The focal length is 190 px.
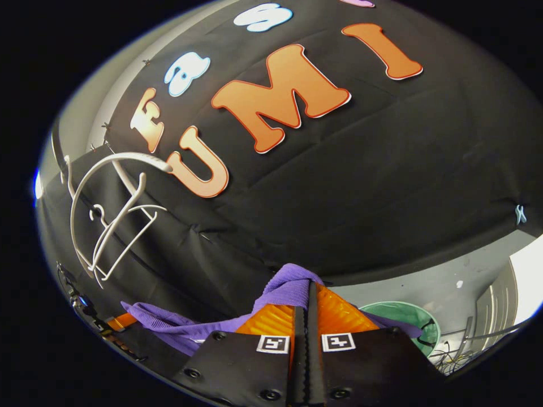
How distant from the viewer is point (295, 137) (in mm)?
567

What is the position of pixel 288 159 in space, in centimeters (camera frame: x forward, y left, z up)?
(62.7, -5.6, 17.7)

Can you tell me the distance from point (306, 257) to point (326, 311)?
951 millimetres

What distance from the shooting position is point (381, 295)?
2.835 ft

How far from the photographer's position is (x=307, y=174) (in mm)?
645

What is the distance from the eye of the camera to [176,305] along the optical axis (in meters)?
0.86

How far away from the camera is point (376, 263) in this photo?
2.930ft

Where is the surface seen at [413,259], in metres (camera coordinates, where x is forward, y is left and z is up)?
(0.797, -0.837, -0.385)

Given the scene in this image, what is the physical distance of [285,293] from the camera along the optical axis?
0.12m

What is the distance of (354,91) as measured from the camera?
16.47 inches

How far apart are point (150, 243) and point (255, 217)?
0.71 meters

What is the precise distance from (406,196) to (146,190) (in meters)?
1.38

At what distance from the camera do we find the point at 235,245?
3.466 ft

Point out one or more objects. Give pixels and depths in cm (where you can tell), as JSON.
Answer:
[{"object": "purple garment", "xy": [288, 289], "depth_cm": 12.1}, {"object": "green laundry hamper", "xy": [408, 316]}, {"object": "white hangers", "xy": [108, 215]}]

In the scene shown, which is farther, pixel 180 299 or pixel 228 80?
pixel 180 299

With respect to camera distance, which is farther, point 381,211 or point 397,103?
point 381,211

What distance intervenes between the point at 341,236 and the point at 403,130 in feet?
1.96
